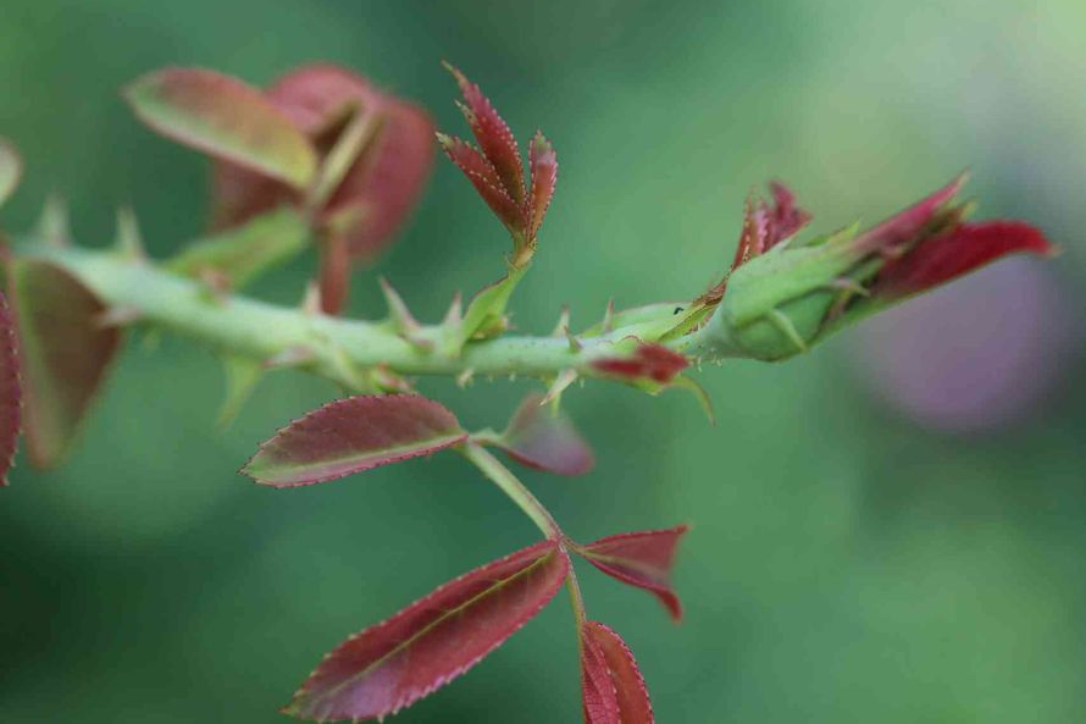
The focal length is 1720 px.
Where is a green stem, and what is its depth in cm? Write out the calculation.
Pixel: (310, 327)
Opposite edges: (12, 249), (696, 347)
Apparent size = sqrt((696 - 12)^2 + (347 - 249)^2) = 691 px
True size: about 5.7 cm
Depth = focal length * true size / apparent size = 1720 * 5.7 / 691 = 14.2 cm
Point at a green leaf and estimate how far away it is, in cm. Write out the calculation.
Pixel: (223, 122)
Opposite edges: (136, 81), (316, 164)
Apparent size = sqrt((316 - 136)^2 + (164 - 81)^2) = 198 px
True size: about 1.8 cm
Depth = focal length * true size / apparent size = 1720 * 1.8 / 198 = 15.6 cm
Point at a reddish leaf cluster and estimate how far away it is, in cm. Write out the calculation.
Pixel: (300, 153)
Opposite edges: (132, 84), (417, 199)
Apparent size = sqrt((417 - 132)^2 + (199 - 84)^2) = 307 px
True size: about 2.9 cm
Depth = focal length * true size / apparent size = 1720 * 2.9 / 307 = 16.2 cm
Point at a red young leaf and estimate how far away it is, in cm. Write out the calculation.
Pixel: (370, 171)
Opposite edges: (216, 171), (431, 147)
Apparent size = sqrt((431 - 216)^2 + (171 - 147)^2) = 216 px
True size: about 2.1 cm
Depth = focal length * true size / apparent size = 1720 * 2.1 / 216 = 16.7 cm
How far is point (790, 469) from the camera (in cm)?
23.3
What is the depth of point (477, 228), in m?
0.23
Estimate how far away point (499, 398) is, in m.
0.22
